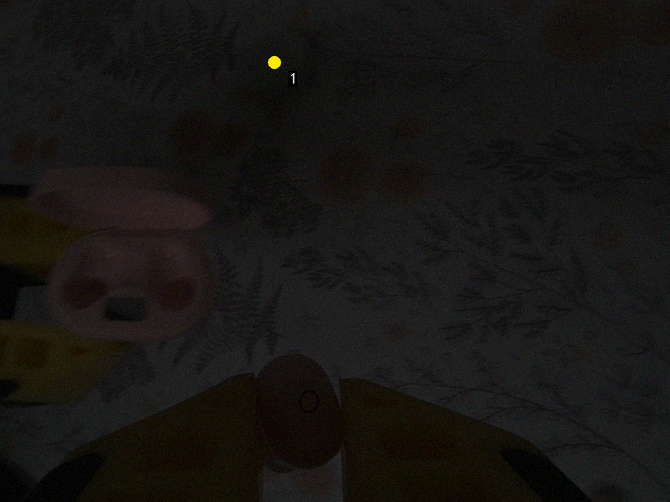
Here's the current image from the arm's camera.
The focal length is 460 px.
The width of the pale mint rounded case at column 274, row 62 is six centimetres.
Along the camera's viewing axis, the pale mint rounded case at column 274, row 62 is thirty-four centimetres out.
